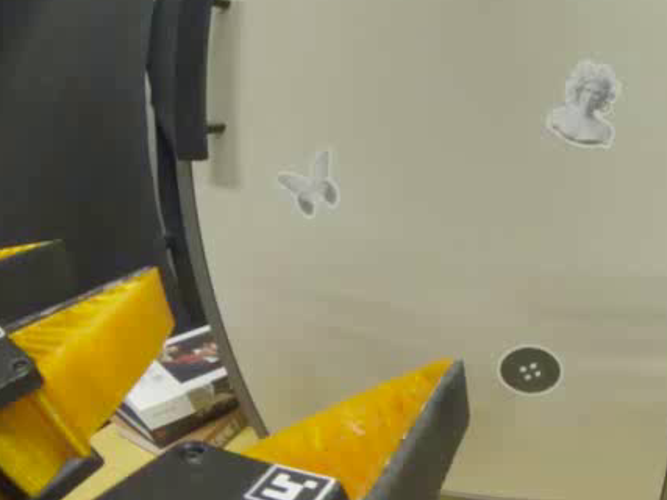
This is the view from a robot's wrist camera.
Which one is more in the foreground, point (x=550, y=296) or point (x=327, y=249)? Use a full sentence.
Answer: Between point (x=550, y=296) and point (x=327, y=249), the one that comes first in depth is point (x=550, y=296).
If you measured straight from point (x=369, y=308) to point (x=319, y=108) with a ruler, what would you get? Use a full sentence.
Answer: Point (x=369, y=308) and point (x=319, y=108) are 155 mm apart.
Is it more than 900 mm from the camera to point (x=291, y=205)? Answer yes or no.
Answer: no
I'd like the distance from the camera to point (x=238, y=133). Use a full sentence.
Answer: The estimated depth of point (x=238, y=133) from the camera is 360 mm.
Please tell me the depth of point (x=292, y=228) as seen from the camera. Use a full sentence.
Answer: The camera is separated from point (x=292, y=228) by 363 mm.
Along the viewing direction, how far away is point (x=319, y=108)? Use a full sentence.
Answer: Seen from the camera, point (x=319, y=108) lies at a depth of 324 mm.
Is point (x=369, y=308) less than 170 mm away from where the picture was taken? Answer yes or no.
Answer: no
